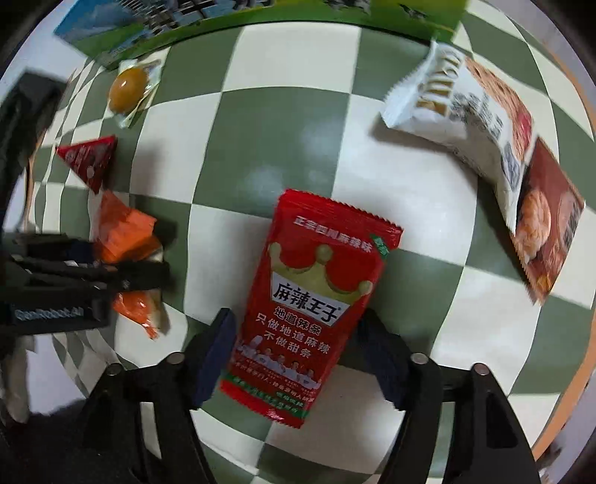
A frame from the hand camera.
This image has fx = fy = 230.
Along the viewing direction, how far away is the point at (270, 292)?
A. 3 centimetres
B. 5 centimetres
C. 10 centimetres
C
Along the viewing direction, how far away is the red strip packet @ (317, 298)?
A. 18 centimetres
B. 36 centimetres
C. 9 centimetres
D. 4 centimetres
C
Along the viewing direction, how far away is the point at (143, 120)?
A. 29 centimetres
B. 13 centimetres
C. 19 centimetres
D. 42 centimetres
B
Along the viewing direction, how far away is the point at (476, 190)?
A. 13 centimetres
B. 8 centimetres
B
Along the viewing direction, how far away is the point at (178, 119)?
A. 12 centimetres
B. 19 centimetres
A
Along the viewing direction, how far away is the point at (433, 173)?
A. 2 centimetres
B. 9 centimetres
C. 17 centimetres
D. 4 centimetres
B
Say how far the point at (178, 119) is from the red strip packet @ (317, 298).
A. 26 centimetres
B. 14 centimetres
B
What distance is the point at (399, 171) from the camera at?
A. 6 centimetres
B. 3 centimetres
C. 9 centimetres
D. 4 centimetres
C
